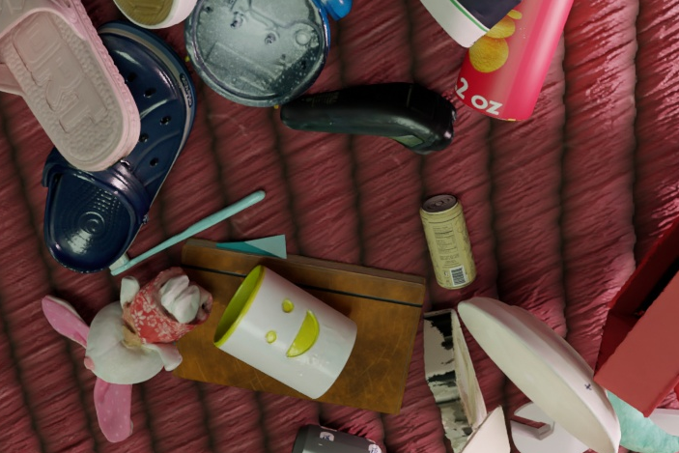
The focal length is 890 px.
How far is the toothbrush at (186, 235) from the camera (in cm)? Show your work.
Opposite edges: (110, 271), (264, 191)
True size parallel to the image plane: about 16.4 cm
Size in pixels = sqrt((264 - 110)^2 + (271 - 191)^2) = 174 px
Distance = focal length * true size / size in pixels = 890 * 16.4 / 174 = 83.9 cm
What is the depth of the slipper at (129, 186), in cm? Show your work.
Opposite edges: (158, 36), (66, 268)
True size parallel to the image plane: about 21.7 cm
Size in pixels = sqrt((158 - 66)^2 + (268 - 36)^2) = 250 px
Distance = focal length * true size / size in pixels = 890 * 21.7 / 250 = 77.3 cm
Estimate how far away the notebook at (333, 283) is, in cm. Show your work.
Opposite edges: (179, 263), (423, 307)
True size parallel to the image plane: about 24.3 cm
Size in pixels = sqrt((423 - 179)^2 + (307 - 263)^2) = 248 px
Distance = focal length * true size / size in pixels = 890 * 24.3 / 248 = 87.2 cm
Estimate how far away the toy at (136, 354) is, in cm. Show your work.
Opposite edges: (49, 295), (120, 442)
True size parallel to the image plane: about 15.3 cm
Size in pixels = sqrt((120 - 49)^2 + (442 - 295)^2) = 163 px
Distance = focal length * true size / size in pixels = 890 * 15.3 / 163 = 83.5 cm
